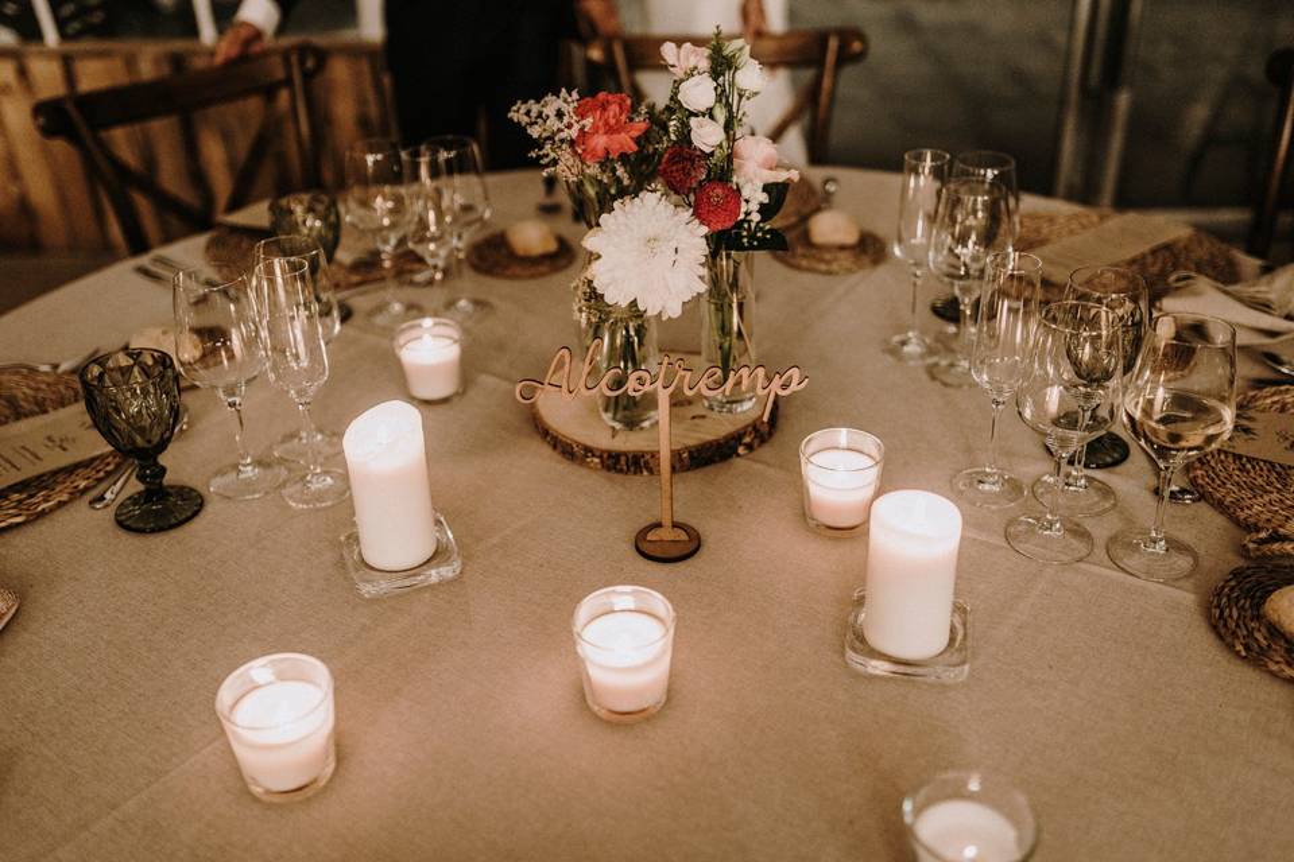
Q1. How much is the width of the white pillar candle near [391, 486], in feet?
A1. 0.2 feet

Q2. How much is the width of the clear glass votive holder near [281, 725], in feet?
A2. 0.2 feet

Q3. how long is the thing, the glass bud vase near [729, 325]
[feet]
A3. 0.5 feet

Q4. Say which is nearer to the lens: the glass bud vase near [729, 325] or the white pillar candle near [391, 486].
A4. The white pillar candle

